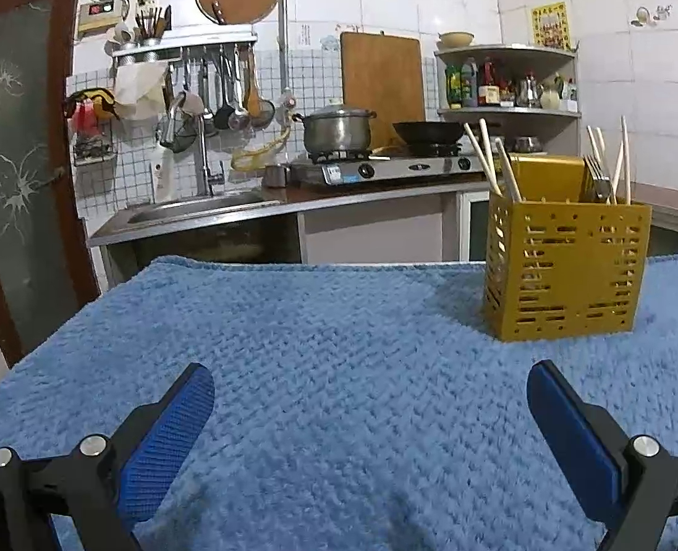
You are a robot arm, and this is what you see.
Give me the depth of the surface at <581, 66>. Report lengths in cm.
140.9cm
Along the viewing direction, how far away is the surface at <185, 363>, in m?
0.318m
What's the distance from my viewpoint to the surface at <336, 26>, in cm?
147.7cm
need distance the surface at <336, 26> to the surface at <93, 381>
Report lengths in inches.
67.8in
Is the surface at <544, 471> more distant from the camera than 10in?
no
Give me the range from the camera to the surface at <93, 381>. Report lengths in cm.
28.4cm
